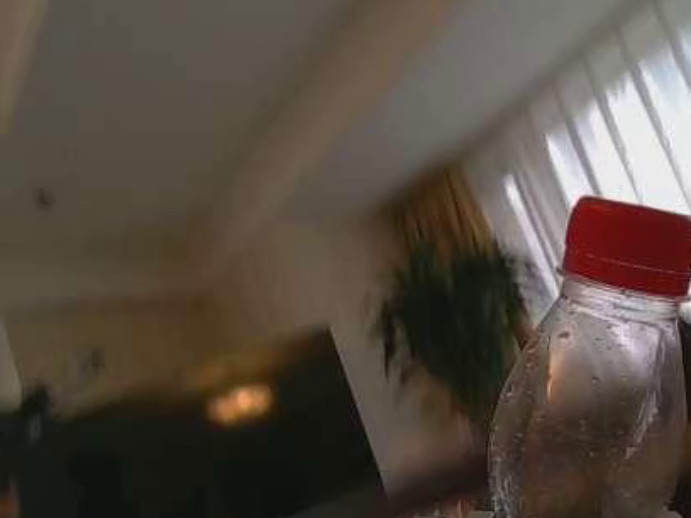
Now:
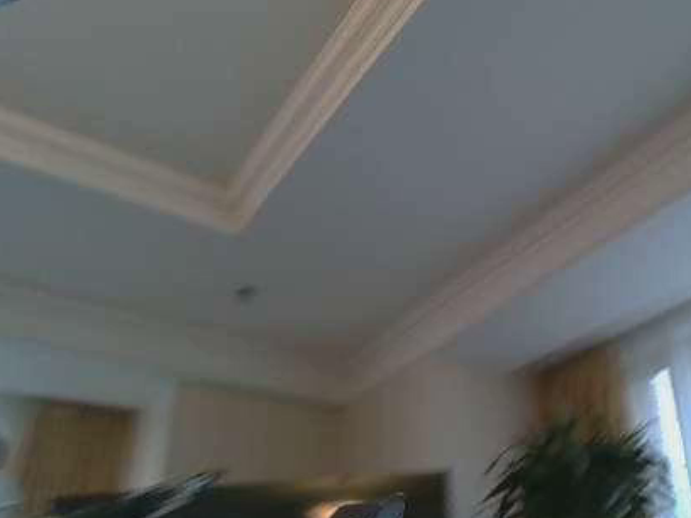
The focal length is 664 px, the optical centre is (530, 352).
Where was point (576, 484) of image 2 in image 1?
[449, 301]
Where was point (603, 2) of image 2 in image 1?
out of view
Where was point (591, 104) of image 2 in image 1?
out of view
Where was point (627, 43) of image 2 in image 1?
out of view
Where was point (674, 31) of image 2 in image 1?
out of view
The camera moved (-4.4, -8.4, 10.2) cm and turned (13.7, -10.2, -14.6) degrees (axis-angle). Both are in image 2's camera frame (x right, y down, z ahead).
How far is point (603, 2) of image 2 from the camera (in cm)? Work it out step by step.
Same point in image 1: out of view, so can't triangulate
Estimated depth ~ 170.6 cm
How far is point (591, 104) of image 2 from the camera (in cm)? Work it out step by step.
Same point in image 1: out of view, so can't triangulate
Estimated depth ~ 203.9 cm
